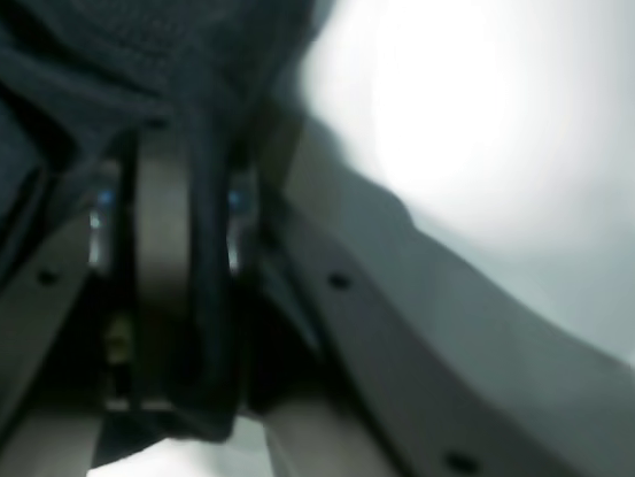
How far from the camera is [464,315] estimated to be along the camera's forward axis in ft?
0.378

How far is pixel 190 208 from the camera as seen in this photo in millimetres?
93

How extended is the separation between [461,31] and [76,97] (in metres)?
0.079

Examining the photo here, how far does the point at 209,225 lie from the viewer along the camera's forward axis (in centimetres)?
9.4

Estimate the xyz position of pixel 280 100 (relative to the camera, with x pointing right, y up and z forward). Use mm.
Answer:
(-7, 26, 120)

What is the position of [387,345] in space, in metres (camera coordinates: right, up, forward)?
(0.008, -0.012, 0.075)

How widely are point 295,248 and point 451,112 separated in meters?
0.039

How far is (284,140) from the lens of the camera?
0.122m

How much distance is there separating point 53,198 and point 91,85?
0.030 m

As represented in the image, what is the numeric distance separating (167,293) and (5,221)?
0.079 m

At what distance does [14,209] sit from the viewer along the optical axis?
145 millimetres

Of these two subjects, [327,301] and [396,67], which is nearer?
[327,301]

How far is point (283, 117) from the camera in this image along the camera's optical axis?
0.121m

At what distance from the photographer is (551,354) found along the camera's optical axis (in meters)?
0.111

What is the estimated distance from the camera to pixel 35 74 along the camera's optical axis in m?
0.135

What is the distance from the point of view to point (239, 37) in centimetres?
10.7

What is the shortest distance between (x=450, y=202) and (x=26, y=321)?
7.2 centimetres

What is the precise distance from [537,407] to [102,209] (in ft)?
0.256

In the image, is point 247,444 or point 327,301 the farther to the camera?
point 247,444

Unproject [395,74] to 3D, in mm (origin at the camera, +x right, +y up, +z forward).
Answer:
(13, 28, 113)
